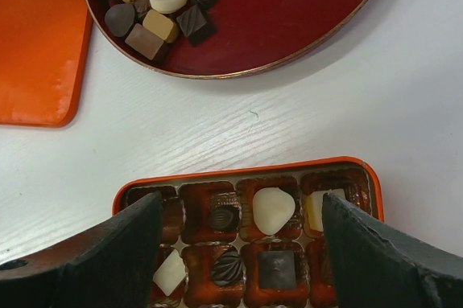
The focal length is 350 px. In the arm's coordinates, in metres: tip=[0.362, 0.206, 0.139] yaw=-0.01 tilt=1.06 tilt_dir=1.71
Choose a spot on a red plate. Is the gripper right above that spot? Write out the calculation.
Red plate: at (285, 6)
Spot straight below the gripper: (279, 205)
Gap right in the picture ~ 0.004 m
Gap up in the picture ~ 0.168 m
Picture right, in the arm's axes = (cos(yaw), sin(yaw)) = (cos(-0.01), sin(-0.01)) = (1.000, -0.010)
Picture up, in the arm's axes = (-sin(yaw), cos(yaw)) = (0.010, 1.000)
Move = gap right * picture right + gap up * picture up = 0.004 * (1.000, -0.010) + 0.168 * (0.010, 1.000) = (0.006, 0.168) m
New position = tip + move = (0.362, 0.206) + (0.006, 0.168) = (0.368, 0.374) m
Distance to move = sqrt(0.006**2 + 0.168**2) = 0.168 m
Lined up (within 0.02 m)? 0.168 >= 0.02, so no
